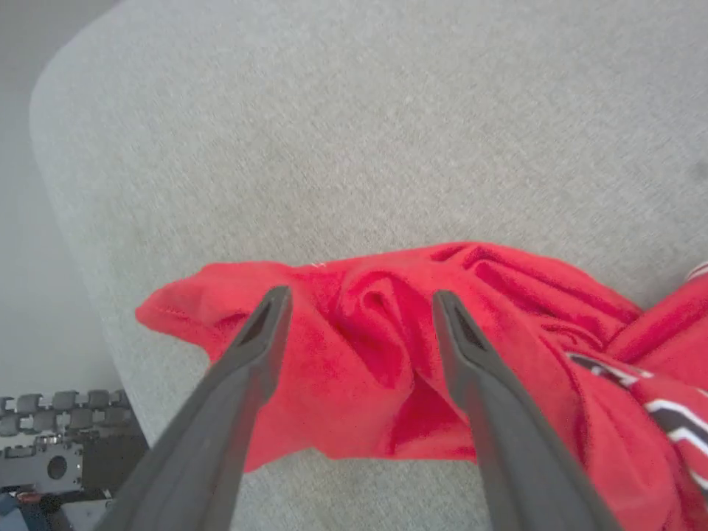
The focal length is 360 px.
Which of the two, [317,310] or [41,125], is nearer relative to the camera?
[317,310]

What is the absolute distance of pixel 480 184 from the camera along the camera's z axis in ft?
0.659

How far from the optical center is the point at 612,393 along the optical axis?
120 mm

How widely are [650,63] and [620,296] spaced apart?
162 millimetres

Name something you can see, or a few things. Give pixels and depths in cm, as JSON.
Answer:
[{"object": "crumpled garment", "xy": [385, 368], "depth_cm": 13.0}]

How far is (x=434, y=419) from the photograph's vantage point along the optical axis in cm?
14.4

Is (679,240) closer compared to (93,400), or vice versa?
(679,240)

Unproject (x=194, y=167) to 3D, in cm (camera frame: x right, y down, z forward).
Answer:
(-10.6, -6.6, 24.0)

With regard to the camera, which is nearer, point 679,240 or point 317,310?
point 317,310

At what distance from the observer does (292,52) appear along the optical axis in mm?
256

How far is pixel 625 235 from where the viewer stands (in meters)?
0.182

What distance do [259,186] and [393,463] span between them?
170 mm

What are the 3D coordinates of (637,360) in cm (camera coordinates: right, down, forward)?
(11.1, 3.7, 14.2)

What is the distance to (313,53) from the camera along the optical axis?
25.2 cm

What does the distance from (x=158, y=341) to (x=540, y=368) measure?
20.4 centimetres

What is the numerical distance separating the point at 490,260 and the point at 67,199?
300 millimetres

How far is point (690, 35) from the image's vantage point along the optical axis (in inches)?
8.85

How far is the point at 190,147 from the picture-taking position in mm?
246
